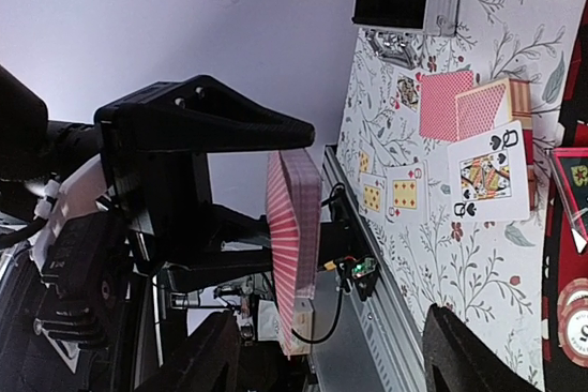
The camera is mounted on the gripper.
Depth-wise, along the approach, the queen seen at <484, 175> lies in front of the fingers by 14cm.
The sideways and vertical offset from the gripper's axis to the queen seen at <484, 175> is 11cm right and 4cm down.
